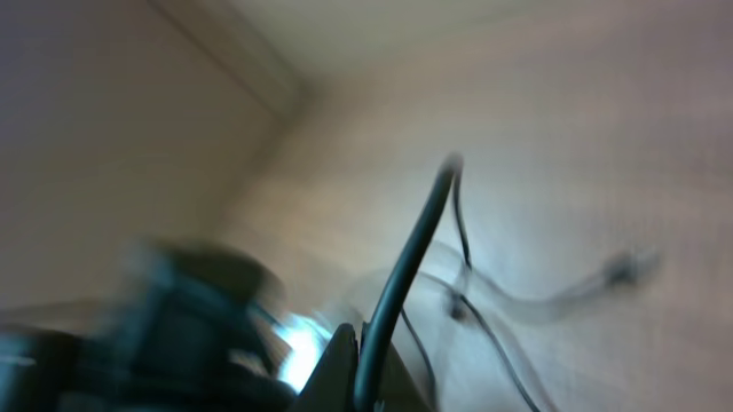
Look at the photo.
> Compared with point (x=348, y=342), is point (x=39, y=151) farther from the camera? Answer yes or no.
yes
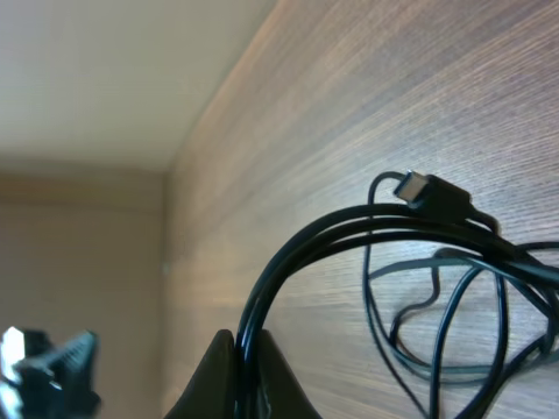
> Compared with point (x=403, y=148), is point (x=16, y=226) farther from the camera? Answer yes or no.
yes
